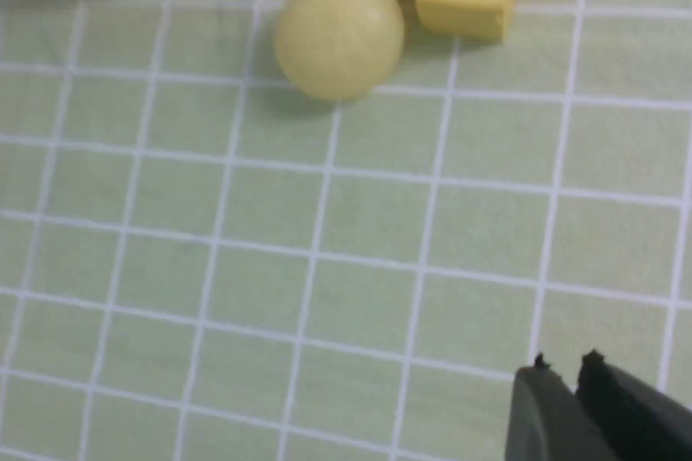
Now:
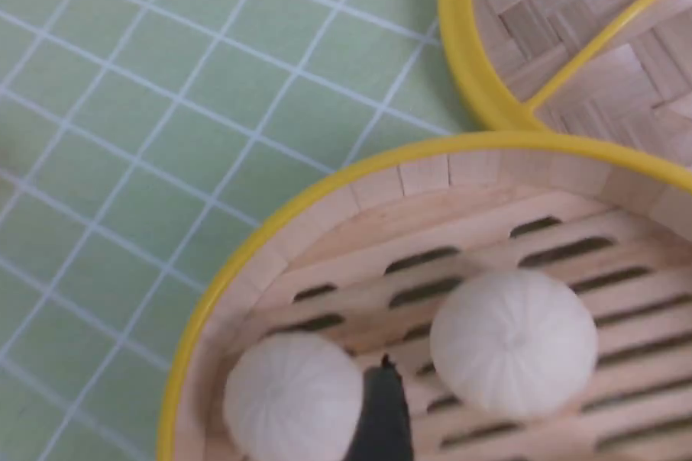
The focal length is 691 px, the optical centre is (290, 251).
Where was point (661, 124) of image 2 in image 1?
out of view
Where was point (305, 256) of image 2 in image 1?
out of view
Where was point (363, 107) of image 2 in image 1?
out of view
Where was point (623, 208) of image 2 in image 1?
out of view
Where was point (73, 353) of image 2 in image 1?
out of view
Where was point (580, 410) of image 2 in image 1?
out of view
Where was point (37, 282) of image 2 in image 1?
out of view
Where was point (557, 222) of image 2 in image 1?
out of view
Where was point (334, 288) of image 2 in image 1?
out of view
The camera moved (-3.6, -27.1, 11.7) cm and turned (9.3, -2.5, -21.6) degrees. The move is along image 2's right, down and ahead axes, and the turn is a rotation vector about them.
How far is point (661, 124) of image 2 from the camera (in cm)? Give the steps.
Match in image 1: out of view, so can't triangulate
Depth by eye ≈ 26.9 cm
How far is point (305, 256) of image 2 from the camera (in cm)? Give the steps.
Match in image 1: out of view, so can't triangulate
Depth by eye ≈ 28.0 cm
